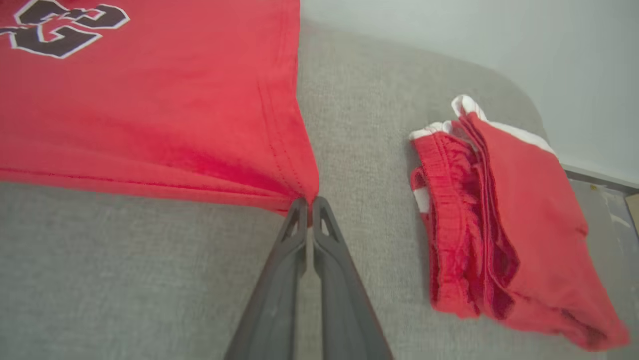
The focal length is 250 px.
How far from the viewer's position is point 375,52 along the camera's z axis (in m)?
0.247

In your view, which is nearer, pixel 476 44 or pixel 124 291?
pixel 124 291

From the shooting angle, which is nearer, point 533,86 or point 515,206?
point 515,206

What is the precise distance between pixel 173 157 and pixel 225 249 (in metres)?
0.064

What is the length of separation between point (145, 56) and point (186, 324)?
187 mm

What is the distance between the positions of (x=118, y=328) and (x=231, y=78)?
0.572 ft

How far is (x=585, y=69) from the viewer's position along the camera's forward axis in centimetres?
38.5

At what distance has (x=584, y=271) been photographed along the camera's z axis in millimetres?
163

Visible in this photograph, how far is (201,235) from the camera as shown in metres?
0.141

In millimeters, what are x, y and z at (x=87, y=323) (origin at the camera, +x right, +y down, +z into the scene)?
(-119, 64, 116)

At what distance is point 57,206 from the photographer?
0.424 feet

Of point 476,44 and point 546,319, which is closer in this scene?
point 546,319

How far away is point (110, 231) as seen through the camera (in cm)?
13.1

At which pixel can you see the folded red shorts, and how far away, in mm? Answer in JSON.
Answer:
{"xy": [499, 225], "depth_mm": 137}

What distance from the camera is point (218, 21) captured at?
0.210 metres

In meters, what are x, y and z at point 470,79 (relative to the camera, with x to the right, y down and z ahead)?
(0.176, -0.140, 0.279)

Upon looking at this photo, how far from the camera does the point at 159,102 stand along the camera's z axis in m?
0.156

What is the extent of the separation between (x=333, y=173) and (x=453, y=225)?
0.085 m
